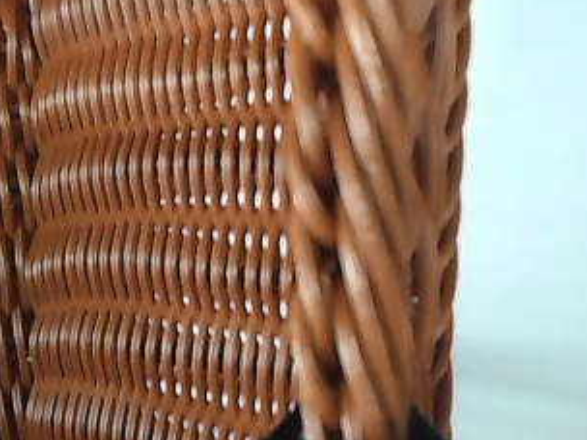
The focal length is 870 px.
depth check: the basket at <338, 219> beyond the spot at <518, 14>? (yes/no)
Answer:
no
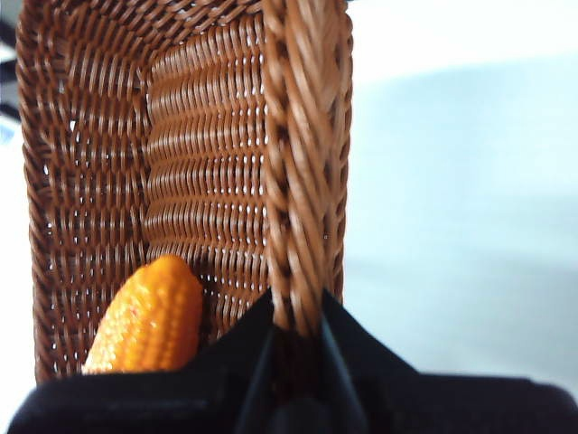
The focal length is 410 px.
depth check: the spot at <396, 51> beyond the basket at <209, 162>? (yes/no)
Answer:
yes
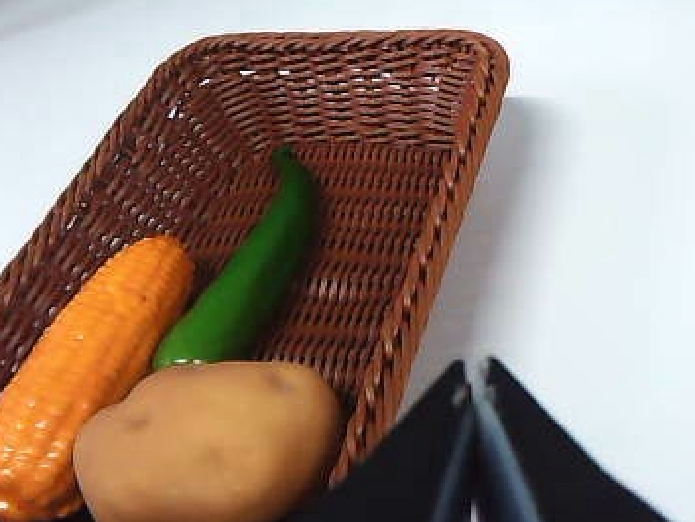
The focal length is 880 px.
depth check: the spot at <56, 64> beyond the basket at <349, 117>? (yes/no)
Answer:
yes
